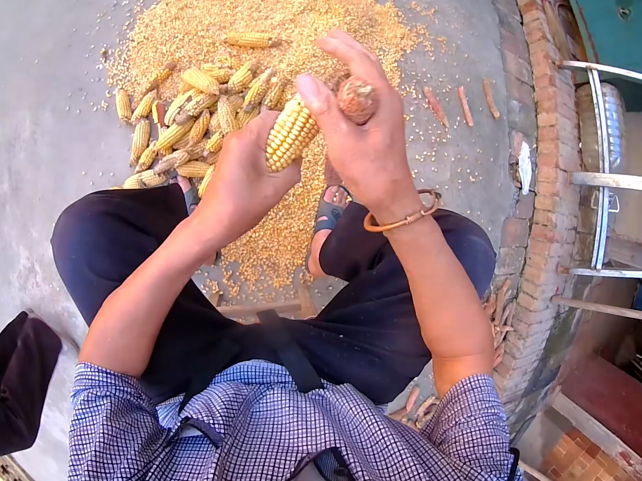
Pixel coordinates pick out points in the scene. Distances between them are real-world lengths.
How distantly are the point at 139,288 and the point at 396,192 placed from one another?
0.231 metres

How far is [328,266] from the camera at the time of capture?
0.615 metres

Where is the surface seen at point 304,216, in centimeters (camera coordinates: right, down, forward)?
(-4.3, -6.2, 73.7)

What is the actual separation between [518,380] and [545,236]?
0.674 metres

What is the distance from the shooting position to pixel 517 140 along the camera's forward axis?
0.830 meters

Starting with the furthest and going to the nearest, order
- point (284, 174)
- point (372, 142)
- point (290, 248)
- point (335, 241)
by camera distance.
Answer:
point (290, 248) → point (335, 241) → point (284, 174) → point (372, 142)

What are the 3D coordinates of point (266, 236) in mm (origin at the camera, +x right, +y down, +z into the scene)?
(-143, -10, 733)

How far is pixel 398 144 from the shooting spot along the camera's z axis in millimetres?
191

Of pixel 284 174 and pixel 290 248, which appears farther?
pixel 290 248

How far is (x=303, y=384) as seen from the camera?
33.6 centimetres

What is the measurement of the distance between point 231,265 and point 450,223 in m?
0.575

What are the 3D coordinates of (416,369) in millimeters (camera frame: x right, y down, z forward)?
(151, 203, 395)

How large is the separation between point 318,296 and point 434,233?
616mm

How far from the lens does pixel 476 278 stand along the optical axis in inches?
12.04

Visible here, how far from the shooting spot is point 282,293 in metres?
0.777

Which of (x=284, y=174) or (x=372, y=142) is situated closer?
(x=372, y=142)

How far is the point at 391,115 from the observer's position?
0.585 ft

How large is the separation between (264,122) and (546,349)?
1463mm

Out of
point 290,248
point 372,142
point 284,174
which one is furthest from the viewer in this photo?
point 290,248

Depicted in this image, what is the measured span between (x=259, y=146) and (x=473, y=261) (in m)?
0.271

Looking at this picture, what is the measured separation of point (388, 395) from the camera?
1.297 ft

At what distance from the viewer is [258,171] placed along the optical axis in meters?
0.222
